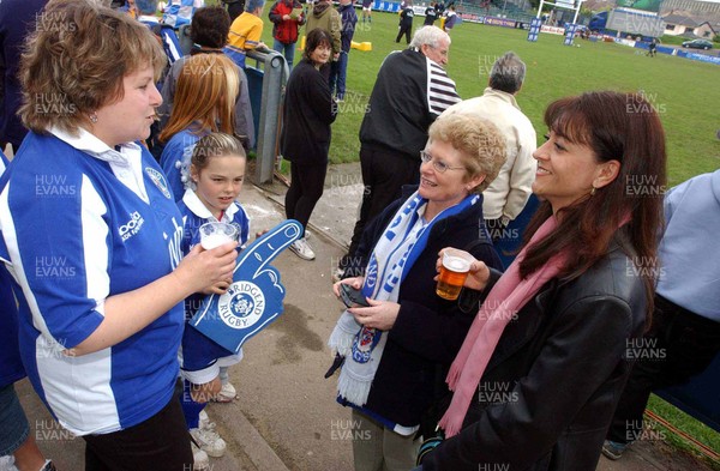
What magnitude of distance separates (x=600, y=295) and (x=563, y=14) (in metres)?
88.5

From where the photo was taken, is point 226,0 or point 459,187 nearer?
point 459,187

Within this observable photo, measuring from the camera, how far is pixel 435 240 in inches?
86.7

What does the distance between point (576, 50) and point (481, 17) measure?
21.2 m

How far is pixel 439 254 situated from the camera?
2.03 meters

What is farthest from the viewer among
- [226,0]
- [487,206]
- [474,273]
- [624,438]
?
[226,0]

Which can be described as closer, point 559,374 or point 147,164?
point 559,374

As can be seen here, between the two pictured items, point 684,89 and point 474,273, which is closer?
point 474,273

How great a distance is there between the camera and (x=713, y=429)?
3.48m

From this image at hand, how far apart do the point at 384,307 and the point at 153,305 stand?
968 mm

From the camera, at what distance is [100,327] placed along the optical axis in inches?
55.6

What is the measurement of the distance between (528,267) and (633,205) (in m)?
0.36

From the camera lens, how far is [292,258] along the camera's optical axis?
5035 mm

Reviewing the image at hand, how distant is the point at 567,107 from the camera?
5.47ft

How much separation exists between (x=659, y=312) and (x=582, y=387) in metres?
1.82

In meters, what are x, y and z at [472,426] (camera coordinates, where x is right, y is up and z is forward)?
(0.37, -0.62, 1.65)

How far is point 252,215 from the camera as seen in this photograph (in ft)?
18.5

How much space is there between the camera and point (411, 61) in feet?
14.2

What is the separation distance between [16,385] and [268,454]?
1.69 metres

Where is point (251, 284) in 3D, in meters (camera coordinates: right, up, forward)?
(-0.48, -0.22, 2.25)

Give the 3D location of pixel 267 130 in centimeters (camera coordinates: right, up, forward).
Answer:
(-113, 129, 617)

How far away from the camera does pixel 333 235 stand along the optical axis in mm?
5637

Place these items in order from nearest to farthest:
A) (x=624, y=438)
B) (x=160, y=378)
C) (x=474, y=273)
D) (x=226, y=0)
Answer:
(x=160, y=378) < (x=474, y=273) < (x=624, y=438) < (x=226, y=0)
